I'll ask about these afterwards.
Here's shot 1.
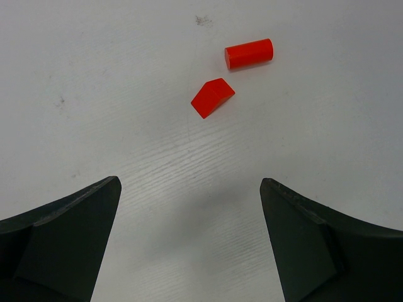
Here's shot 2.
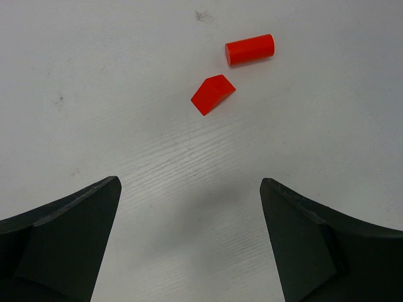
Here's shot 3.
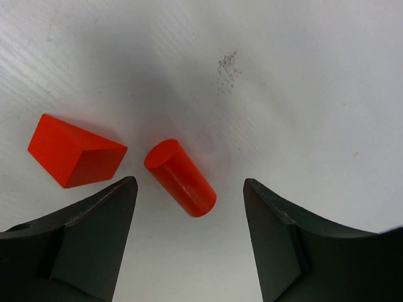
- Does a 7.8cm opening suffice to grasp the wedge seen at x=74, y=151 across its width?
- yes
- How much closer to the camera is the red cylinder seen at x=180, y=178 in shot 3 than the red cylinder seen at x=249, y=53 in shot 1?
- 12.5cm
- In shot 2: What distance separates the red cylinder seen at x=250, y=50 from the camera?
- 26.3cm
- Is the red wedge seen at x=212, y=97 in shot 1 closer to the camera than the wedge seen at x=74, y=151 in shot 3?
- no
